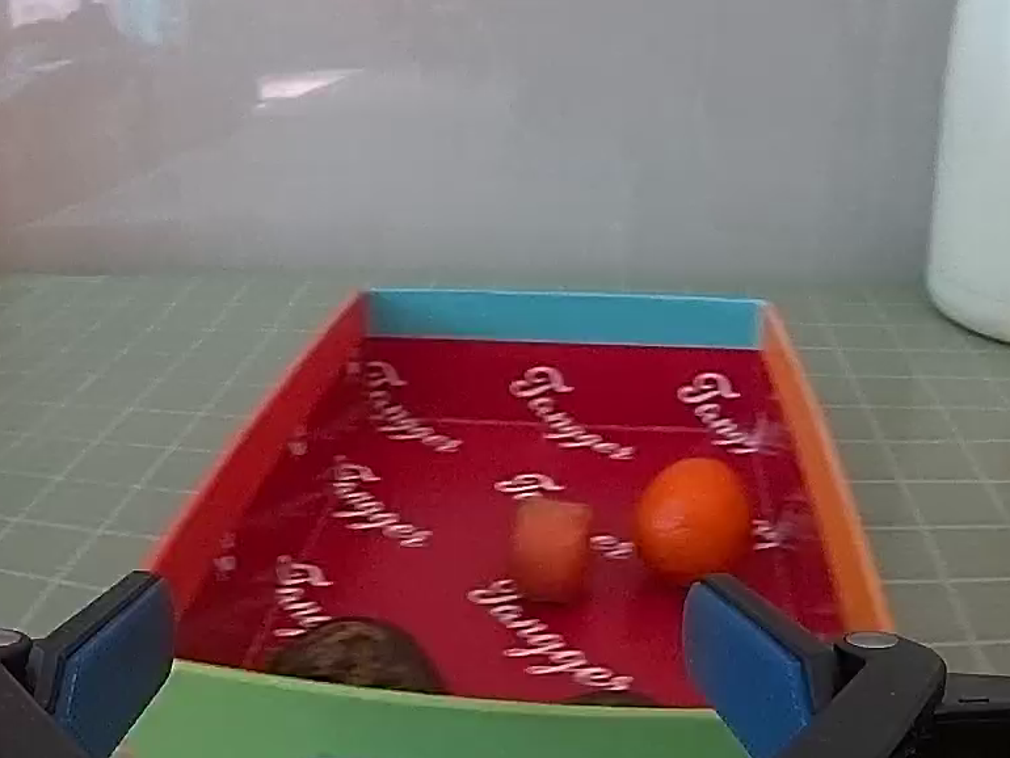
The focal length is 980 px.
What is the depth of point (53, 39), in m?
0.613
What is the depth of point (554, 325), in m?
0.382
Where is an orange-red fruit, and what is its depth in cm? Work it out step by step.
Location: (691, 533)
Opposite edges: (633, 540), (747, 499)
Size in pixels = √((747 − 633)² + (540 − 499)²) = 121 px
True size ≈ 3.5 cm
Distance = focal length × true size / size in pixels = 980 × 3.5 / 121 = 28.3 cm
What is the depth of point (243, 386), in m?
0.447
